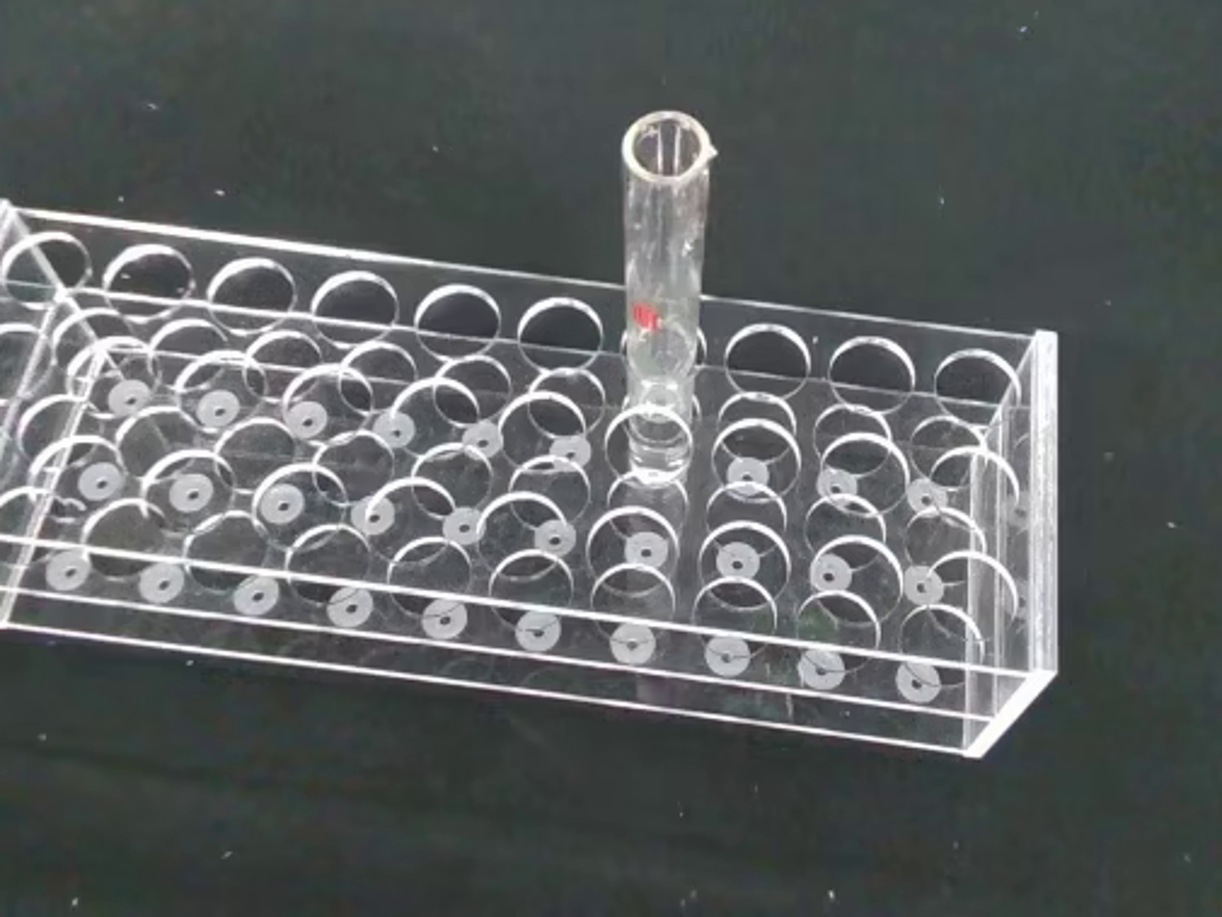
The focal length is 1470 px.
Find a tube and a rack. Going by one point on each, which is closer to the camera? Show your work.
Tube: at (666, 274), depth ≈ 29.1 cm
Rack: at (497, 637), depth ≈ 37.3 cm
Comparison: 29.1 < 37.3
Closer: tube
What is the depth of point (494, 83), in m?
0.462
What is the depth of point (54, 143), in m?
0.444
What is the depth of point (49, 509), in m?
0.384
